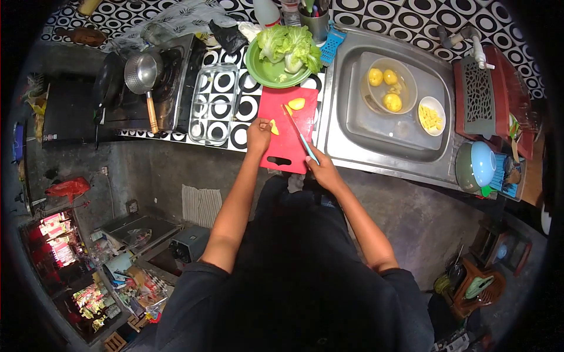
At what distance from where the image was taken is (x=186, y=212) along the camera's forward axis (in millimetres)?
1720

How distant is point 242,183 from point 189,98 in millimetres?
422

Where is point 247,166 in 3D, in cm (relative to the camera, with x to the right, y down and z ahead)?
(-8.6, -1.1, 45.8)

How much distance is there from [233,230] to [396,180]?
4.554ft

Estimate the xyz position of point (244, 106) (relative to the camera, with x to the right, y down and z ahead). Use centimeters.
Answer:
(-12.3, -22.0, 58.4)

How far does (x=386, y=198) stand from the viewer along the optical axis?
4.359 ft

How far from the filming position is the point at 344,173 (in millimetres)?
1337

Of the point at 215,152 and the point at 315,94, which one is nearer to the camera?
the point at 315,94

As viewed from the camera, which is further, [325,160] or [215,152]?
[215,152]

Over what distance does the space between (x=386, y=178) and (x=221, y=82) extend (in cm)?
136.7

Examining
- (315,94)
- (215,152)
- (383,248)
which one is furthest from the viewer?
(215,152)

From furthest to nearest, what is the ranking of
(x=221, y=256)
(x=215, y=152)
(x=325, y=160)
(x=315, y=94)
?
(x=215, y=152) > (x=315, y=94) > (x=325, y=160) > (x=221, y=256)

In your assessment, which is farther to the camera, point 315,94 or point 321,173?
point 315,94

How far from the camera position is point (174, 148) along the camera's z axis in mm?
1549

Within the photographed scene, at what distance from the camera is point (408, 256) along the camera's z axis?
134.7 centimetres

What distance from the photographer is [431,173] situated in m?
0.475

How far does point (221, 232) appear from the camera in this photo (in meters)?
0.352

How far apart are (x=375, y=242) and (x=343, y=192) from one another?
0.150 meters

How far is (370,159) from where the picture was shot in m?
0.536

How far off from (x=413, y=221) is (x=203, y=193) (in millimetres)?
2021

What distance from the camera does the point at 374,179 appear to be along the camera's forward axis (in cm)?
132.3

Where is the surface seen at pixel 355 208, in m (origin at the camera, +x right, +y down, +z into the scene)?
(0.183, 0.092, 0.409)

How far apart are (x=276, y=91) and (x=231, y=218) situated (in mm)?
412
